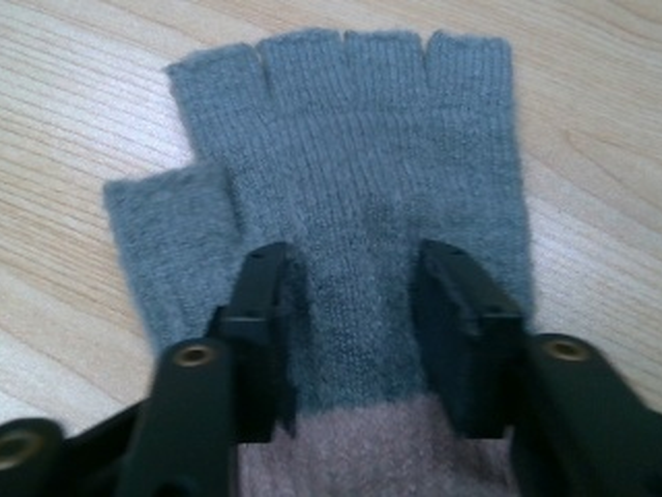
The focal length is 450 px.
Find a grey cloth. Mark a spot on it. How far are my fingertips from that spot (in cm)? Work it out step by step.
Where the fingertips would meet: at (351, 274), depth ≈ 11.2 cm
Grey cloth: at (350, 129), depth ≈ 10.5 cm
Ahead = object depth - fingertip depth = 10.5 - 11.2 = -0.7 cm
Right of the fingertips ≈ -0.1 cm
Down from the fingertips ≈ -3.4 cm
Total distance = √(ahead² + right² + down²) = √((-0.7)² + (-0.1)² + (-3.4)²) = 3.5 cm
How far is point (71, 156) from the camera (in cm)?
12.9
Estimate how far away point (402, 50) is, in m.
0.11
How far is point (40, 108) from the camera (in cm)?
13.3
